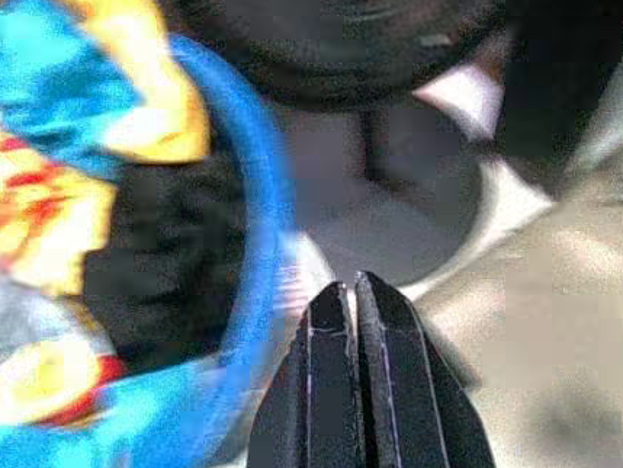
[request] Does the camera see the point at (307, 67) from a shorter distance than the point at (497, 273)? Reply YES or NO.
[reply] YES
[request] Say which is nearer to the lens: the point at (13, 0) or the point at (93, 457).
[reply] point at (93, 457)
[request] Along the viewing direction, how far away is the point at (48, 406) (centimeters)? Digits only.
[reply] 29.2
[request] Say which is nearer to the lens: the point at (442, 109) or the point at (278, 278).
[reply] point at (278, 278)
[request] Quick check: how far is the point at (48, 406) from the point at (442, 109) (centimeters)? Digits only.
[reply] 80.4
